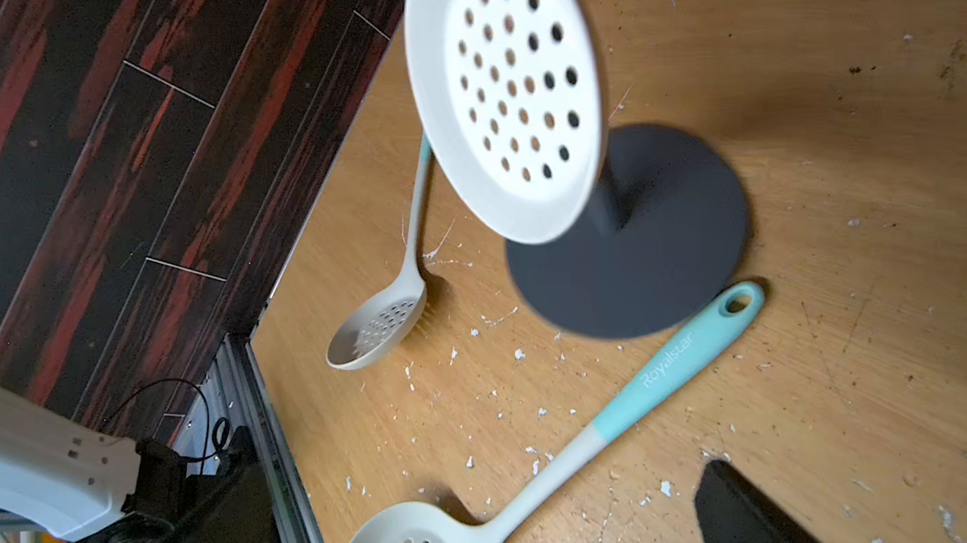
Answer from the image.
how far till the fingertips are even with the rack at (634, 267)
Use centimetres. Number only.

17.7

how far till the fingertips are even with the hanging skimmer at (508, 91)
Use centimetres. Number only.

11.7

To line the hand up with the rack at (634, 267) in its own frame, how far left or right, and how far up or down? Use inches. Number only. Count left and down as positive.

(-3.9, 2.1)

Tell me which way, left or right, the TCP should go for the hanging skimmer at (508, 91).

right

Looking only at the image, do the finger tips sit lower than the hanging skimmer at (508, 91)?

yes

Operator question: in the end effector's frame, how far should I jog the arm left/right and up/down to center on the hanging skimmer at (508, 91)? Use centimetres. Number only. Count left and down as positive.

(-1.4, -5.6)

